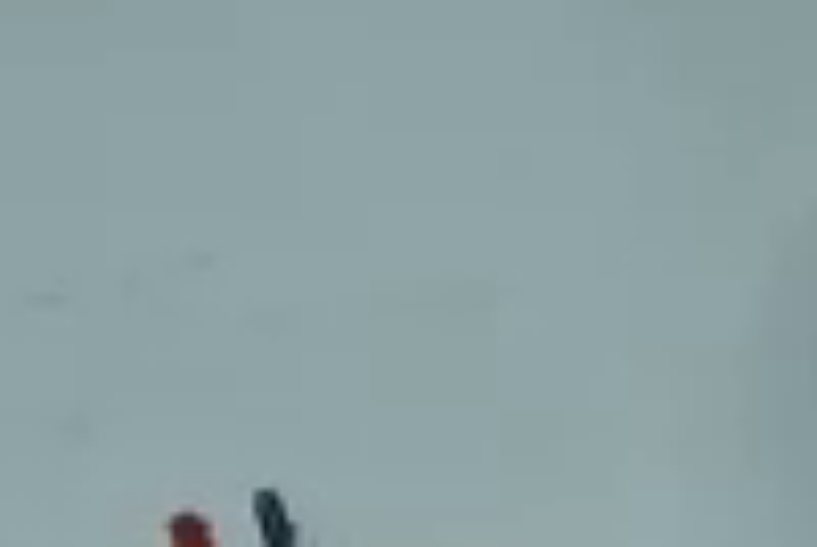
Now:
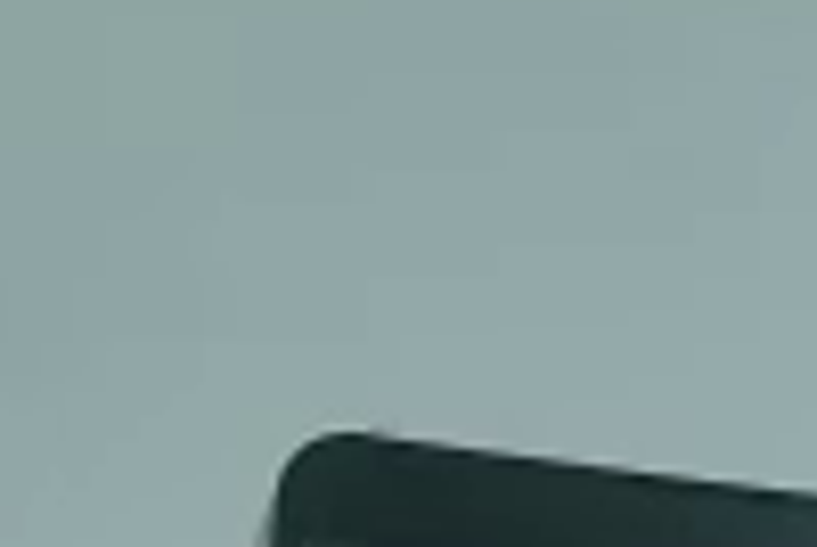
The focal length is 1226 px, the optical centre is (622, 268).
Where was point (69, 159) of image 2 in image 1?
out of view
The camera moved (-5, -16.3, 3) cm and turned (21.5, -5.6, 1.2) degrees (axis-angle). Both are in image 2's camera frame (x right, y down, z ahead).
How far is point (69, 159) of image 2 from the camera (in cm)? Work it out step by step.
Same point in image 1: out of view, so can't triangulate
Estimated depth ≈ 48.7 cm
